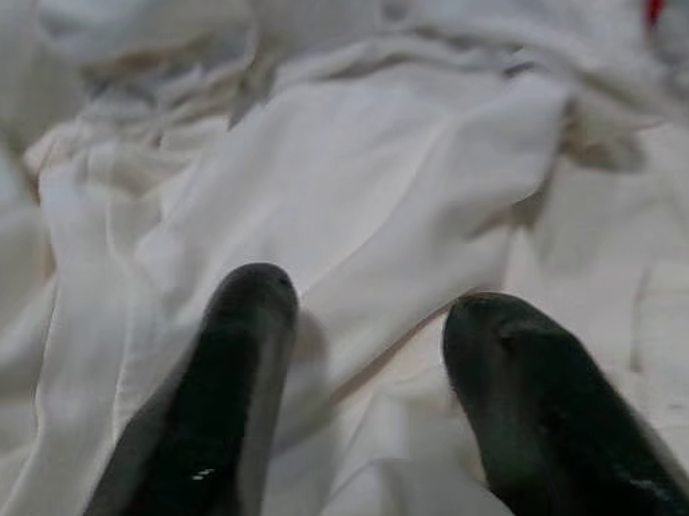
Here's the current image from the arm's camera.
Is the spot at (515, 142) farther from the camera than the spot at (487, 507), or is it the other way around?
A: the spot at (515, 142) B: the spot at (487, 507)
A
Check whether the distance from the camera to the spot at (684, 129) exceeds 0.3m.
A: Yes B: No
B
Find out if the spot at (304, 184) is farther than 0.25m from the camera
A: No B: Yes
A
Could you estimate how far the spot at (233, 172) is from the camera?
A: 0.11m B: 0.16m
B
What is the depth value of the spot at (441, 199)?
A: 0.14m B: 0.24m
A
